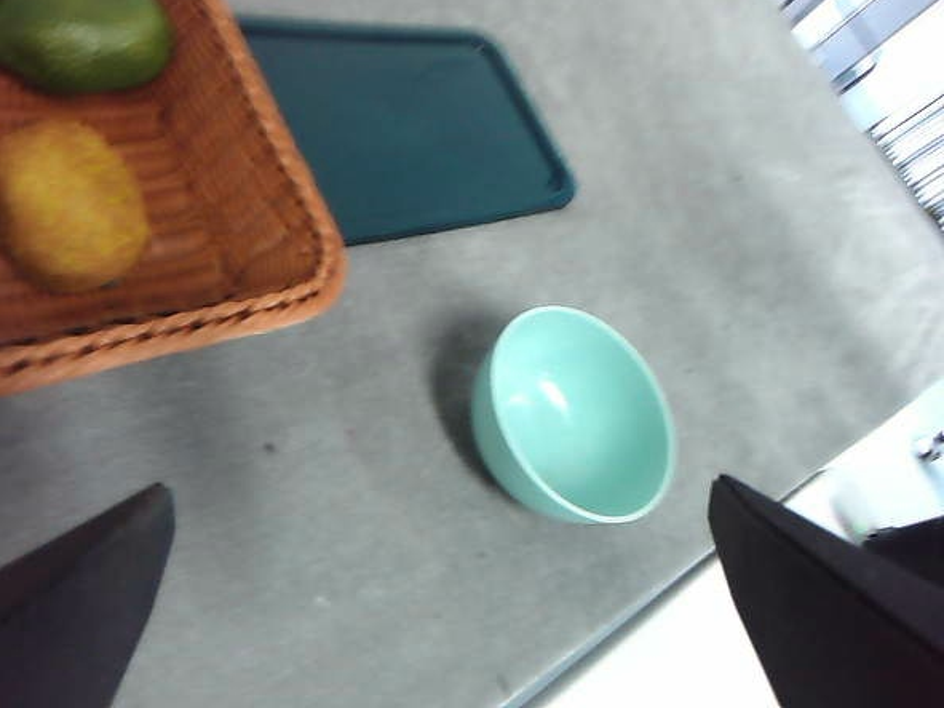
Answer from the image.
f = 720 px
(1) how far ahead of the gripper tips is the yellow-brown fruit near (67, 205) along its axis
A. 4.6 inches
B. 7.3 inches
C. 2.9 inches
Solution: B
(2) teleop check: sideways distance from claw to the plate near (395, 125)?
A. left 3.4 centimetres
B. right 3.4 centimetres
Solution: A
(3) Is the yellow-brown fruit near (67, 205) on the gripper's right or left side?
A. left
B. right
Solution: A
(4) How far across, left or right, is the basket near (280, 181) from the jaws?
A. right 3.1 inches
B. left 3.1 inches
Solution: B
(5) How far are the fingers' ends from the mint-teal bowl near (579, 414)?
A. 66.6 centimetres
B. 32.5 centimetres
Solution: B
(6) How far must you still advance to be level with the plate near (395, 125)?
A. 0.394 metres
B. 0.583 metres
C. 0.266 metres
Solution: A
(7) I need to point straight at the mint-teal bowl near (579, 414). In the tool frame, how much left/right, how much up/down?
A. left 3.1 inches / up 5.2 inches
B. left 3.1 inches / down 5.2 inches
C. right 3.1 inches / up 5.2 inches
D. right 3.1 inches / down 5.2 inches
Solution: D
